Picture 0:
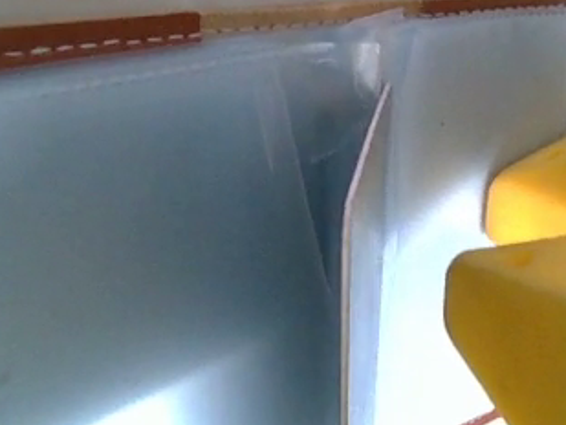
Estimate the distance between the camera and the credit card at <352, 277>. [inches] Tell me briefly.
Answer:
5.0 inches or so.
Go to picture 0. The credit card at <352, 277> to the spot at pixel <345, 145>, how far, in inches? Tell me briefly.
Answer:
Around 0.9 inches, point to point.
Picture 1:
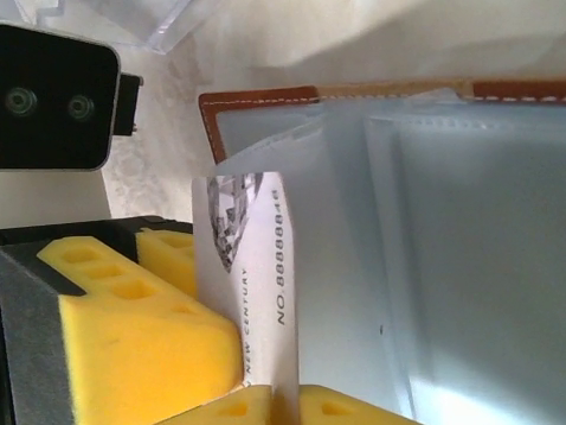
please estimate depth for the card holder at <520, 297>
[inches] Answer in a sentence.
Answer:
Its depth is about 3.5 inches.
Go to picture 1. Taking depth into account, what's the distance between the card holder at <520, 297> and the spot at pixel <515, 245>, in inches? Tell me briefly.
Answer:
Roughly 0.4 inches in a straight line.
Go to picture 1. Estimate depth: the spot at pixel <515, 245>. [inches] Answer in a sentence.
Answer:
The camera is 3.3 inches from the spot at pixel <515, 245>.
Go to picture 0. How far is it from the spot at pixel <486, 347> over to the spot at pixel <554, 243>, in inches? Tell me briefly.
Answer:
Looks like 0.8 inches.
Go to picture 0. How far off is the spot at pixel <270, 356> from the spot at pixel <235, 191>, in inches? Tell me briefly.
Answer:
Approximately 1.3 inches.
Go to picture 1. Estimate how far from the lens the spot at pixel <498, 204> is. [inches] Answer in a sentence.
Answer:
The spot at pixel <498, 204> sits about 3.3 inches away.
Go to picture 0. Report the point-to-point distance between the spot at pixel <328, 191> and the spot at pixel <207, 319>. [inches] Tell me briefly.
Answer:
Best guess: 1.2 inches.
